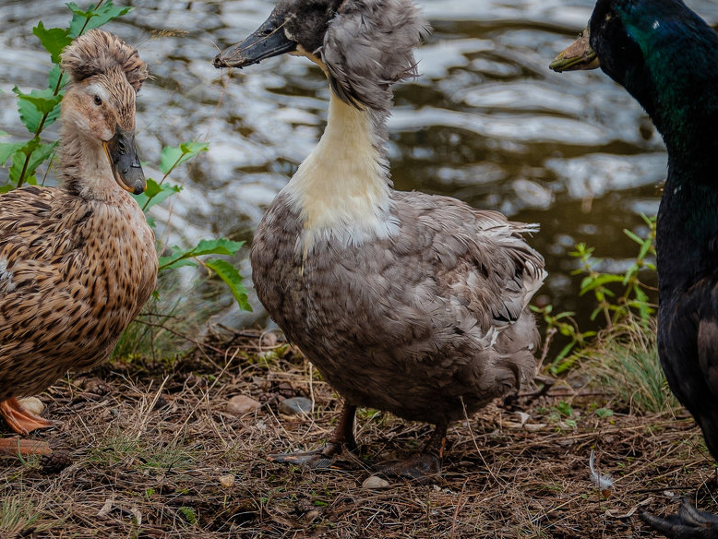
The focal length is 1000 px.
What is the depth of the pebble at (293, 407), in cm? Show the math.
Edge pixels: (278, 407), (313, 404)
Real size ≈ 16.7 cm
Apparent size = sqrt((313 - 278)^2 + (407 - 404)^2) = 35 px
Depth = focal length * real size / apparent size = 1000 * 16.7 / 35 = 477.1 cm
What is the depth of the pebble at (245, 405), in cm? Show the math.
Edge pixels: (226, 405), (261, 405)
Real size ≈ 16.1 cm
Apparent size = 261 - 226 = 35 px
Depth = focal length * real size / apparent size = 1000 * 16.1 / 35 = 460.0 cm
